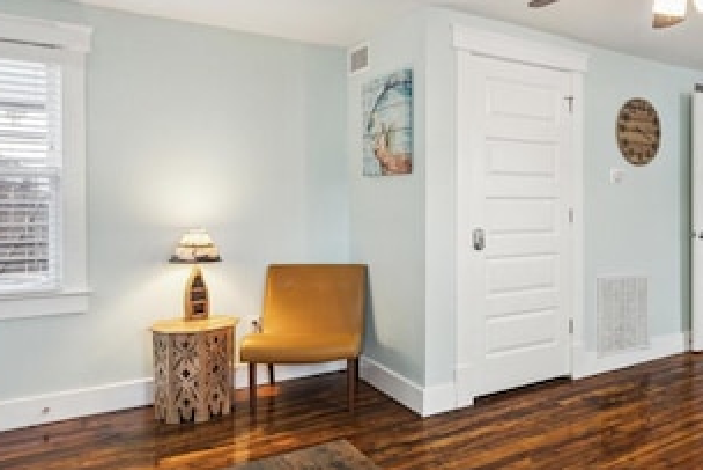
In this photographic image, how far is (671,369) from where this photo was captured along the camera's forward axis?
12.9ft

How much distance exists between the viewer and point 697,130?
4145 millimetres

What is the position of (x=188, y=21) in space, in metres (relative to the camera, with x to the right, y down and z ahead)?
(-0.95, -1.34, 3.91)

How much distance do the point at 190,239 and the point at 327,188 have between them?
0.99 meters

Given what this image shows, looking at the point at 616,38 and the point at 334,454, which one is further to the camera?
the point at 616,38

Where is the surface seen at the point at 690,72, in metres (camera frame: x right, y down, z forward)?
(2.79, -1.34, 4.31)

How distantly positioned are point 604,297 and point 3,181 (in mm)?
3721

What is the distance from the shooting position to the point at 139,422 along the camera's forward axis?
368 centimetres

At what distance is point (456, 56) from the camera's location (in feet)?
11.0

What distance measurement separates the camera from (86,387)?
3.86 m

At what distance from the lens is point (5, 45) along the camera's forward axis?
11.7 ft

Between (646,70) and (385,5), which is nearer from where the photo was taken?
(385,5)

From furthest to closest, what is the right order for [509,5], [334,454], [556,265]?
[556,265], [509,5], [334,454]

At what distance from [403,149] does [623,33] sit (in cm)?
167

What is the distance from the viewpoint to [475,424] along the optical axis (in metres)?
3.23

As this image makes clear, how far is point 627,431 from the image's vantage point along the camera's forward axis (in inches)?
116

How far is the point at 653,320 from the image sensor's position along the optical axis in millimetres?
4219

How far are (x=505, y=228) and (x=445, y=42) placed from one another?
1.18 metres

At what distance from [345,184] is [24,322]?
6.55 feet

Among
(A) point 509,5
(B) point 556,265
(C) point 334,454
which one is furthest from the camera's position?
(B) point 556,265

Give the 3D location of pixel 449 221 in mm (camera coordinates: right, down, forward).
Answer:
(600, -86, 3415)

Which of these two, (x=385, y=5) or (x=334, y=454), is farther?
(x=385, y=5)

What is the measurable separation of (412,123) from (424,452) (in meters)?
1.80
